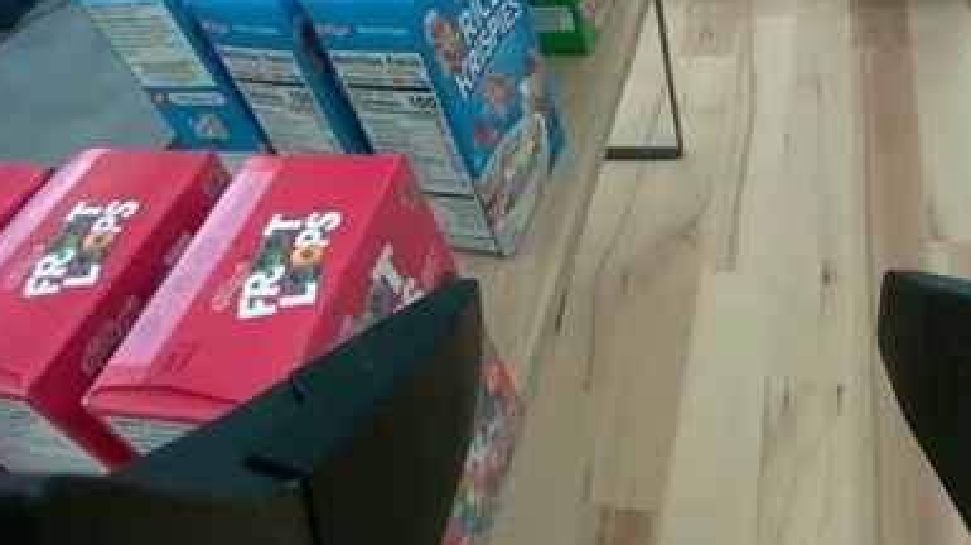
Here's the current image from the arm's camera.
For a straight-on approach to the blue cereal box seen at 412,1, shift the end effector 6.9 cm left and 1.9 cm up.
Along the tool axis, the blue cereal box seen at 412,1 sits beyond the tool tip by 15.8 cm.
In the left-right direction, the red box seen at 319,251 is displaced from the claw by 7.1 cm left.
The red box seen at 319,251 lies ahead of the gripper tips, along the gripper axis, by 6.2 cm.
